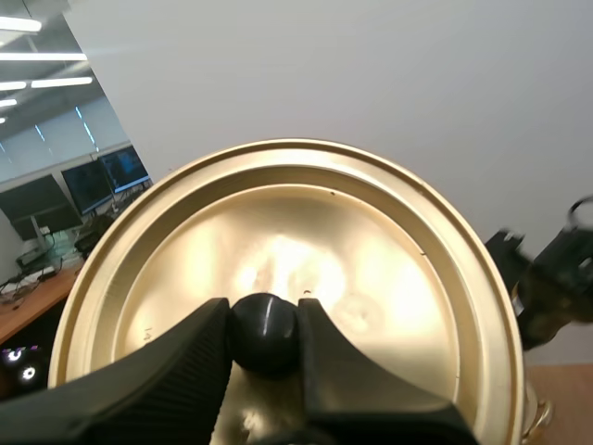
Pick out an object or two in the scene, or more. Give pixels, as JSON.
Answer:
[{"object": "lid", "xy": [388, 279]}, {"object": "knob", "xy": [264, 324]}]

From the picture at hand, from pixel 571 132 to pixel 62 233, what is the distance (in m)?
2.80

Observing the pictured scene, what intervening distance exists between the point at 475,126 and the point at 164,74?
478 mm

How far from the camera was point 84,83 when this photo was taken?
3.61 m

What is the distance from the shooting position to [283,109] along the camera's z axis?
549 mm

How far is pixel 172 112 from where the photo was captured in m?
0.60

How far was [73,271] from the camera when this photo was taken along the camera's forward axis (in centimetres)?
214.0

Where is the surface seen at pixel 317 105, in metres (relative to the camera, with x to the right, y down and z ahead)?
(0.021, -0.172, 0.533)

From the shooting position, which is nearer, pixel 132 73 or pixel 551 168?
pixel 551 168

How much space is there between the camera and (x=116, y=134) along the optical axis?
12.316 feet

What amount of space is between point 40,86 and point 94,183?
60.93 inches

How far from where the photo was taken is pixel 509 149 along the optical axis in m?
0.49

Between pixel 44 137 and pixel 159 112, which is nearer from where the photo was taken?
pixel 159 112

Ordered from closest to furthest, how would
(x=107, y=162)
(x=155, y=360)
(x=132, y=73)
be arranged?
(x=155, y=360) < (x=132, y=73) < (x=107, y=162)

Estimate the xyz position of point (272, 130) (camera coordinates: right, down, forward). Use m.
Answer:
(-0.048, -0.144, 0.567)

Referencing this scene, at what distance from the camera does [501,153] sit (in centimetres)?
49.1

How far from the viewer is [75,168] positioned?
8.835ft

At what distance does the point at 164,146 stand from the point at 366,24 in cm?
38.9
